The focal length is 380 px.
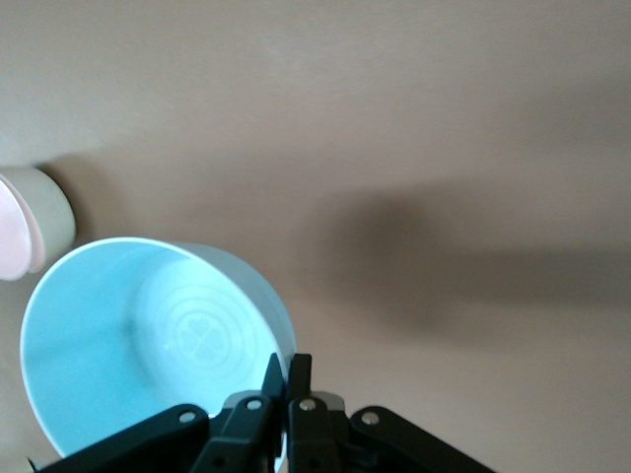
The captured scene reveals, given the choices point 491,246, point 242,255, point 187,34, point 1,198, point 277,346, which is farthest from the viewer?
point 1,198

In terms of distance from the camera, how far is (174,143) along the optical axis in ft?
1.053

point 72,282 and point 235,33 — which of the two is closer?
point 72,282

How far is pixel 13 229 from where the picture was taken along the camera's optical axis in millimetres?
378

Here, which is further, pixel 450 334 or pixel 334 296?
pixel 334 296

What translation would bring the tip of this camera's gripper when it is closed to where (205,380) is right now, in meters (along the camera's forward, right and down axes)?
(0.022, -0.044, 0.010)

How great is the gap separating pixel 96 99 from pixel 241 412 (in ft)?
1.106

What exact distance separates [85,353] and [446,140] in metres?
0.219

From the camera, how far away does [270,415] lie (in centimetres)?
11.4

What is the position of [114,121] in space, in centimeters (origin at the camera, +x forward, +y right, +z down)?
(34.1, -18.3, -10.5)

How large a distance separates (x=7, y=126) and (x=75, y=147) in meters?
0.107

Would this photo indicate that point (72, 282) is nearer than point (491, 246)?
Yes

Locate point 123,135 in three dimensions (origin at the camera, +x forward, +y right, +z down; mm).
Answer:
(342, -175, -93)

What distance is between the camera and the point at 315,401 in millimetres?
119

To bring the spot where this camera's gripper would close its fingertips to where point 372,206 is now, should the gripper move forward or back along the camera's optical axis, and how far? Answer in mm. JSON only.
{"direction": "forward", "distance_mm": 103}

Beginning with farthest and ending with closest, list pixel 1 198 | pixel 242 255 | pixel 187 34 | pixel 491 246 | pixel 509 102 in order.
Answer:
pixel 1 198 > pixel 242 255 > pixel 187 34 > pixel 491 246 > pixel 509 102

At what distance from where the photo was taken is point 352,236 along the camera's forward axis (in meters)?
0.283

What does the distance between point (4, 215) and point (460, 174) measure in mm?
425

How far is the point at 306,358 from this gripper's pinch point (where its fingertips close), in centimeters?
1.6

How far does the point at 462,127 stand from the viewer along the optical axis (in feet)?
0.732

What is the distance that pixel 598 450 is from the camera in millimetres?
264

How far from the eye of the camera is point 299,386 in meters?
0.131

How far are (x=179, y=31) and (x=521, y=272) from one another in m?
0.291

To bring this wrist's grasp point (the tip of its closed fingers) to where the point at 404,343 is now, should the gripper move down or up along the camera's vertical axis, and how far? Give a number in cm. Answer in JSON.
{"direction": "down", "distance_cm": 2.3}

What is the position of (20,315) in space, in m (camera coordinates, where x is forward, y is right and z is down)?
(0.536, -0.423, 0.111)

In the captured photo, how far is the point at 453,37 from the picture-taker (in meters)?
0.208

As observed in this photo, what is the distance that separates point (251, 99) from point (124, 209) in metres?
0.194
